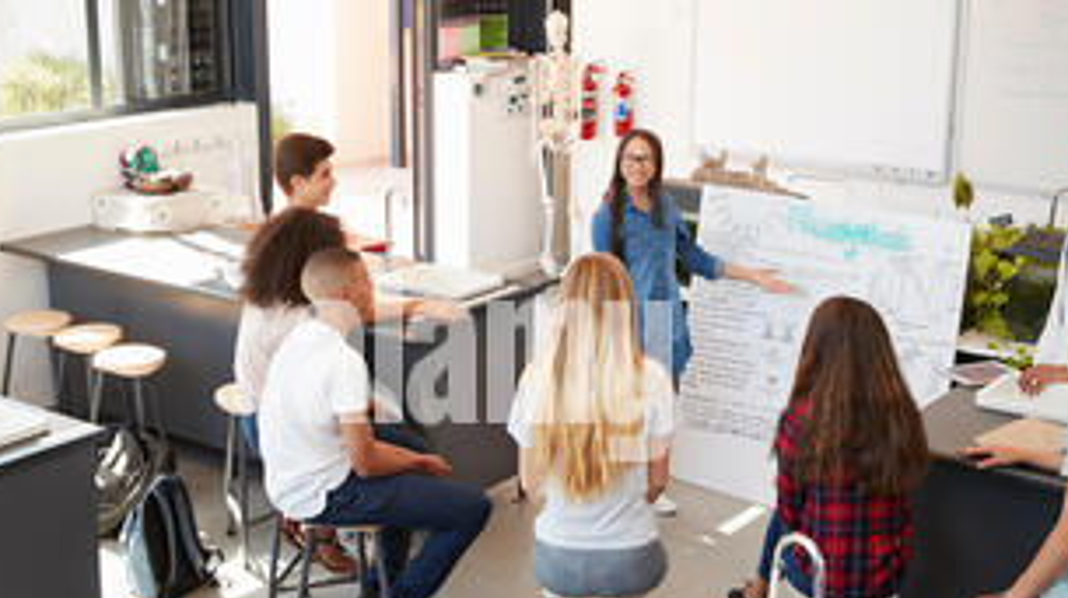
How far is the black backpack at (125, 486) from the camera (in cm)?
541.4
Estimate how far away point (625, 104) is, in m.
7.94
